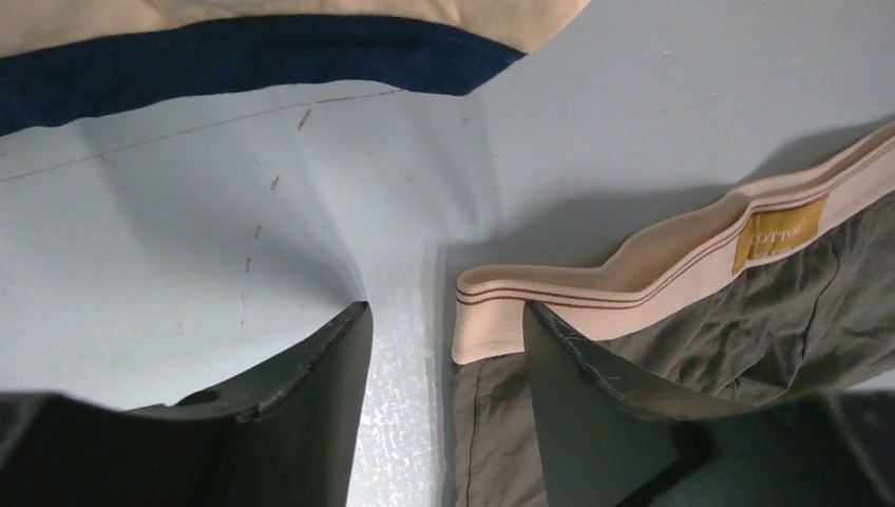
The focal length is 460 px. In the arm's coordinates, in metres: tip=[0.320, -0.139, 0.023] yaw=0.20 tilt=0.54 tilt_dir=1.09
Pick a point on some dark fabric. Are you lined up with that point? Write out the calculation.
Dark fabric: pixel (110, 74)
Going straight down, the gripper lands at: (430, 289)
Offset right in the image ≈ -0.071 m
Offset up in the image ≈ 0.077 m
Image right, in the arm's axes = (cos(yaw), sin(yaw)) = (cos(0.20), sin(0.20)) = (0.980, 0.199)
Image up, in the arm's axes = (-sin(yaw), cos(yaw)) = (-0.199, 0.980)
Move = offset right × image right + offset up × image up = -0.071 × (0.980, 0.199) + 0.077 × (-0.199, 0.980) = (-0.085, 0.061) m
New position = tip + move = (0.320, -0.139) + (-0.085, 0.061) = (0.235, -0.078) m
Length of the move = √((-0.085)² + 0.061²) = 0.105 m
Lined up (within 0.02 m)? 0.105 ≥ 0.02, so no
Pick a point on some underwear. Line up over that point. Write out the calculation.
Underwear: pixel (738, 300)
Going straight down, the gripper lands at: (430, 289)
Offset right in the image ≈ 0.161 m
Offset up in the image ≈ -0.040 m
Image right, in the arm's axes = (cos(yaw), sin(yaw)) = (cos(0.20), sin(0.20)) = (0.980, 0.199)
Image up, in the arm's axes = (-sin(yaw), cos(yaw)) = (-0.199, 0.980)
Move = offset right × image right + offset up × image up = 0.161 × (0.980, 0.199) + (-0.040) × (-0.199, 0.980) = (0.166, -0.007) m
New position = tip + move = (0.320, -0.139) + (0.166, -0.007) = (0.486, -0.146) m
Length of the move = √(0.166² + (-0.007)²) = 0.166 m
Lined up before the move (within 0.02 m)? 0.166 ≥ 0.02, so no
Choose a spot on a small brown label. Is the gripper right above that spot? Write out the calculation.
Small brown label: pixel (778, 231)
Going straight down, the gripper lands at: (430, 289)
Offset right in the image ≈ 0.166 m
Offset up in the image ≈ -0.001 m
Image right, in the arm's axes = (cos(yaw), sin(yaw)) = (cos(0.20), sin(0.20)) = (0.980, 0.199)
Image up, in the arm's axes = (-sin(yaw), cos(yaw)) = (-0.199, 0.980)
Move = offset right × image right + offset up × image up = 0.166 × (0.980, 0.199) + (-0.001) × (-0.199, 0.980) = (0.163, 0.032) m
New position = tip + move = (0.320, -0.139) + (0.163, 0.032) = (0.483, -0.107) m
Length of the move = √(0.163² + 0.032²) = 0.166 m
Lined up (within 0.02 m)? 0.166 ≥ 0.02, so no
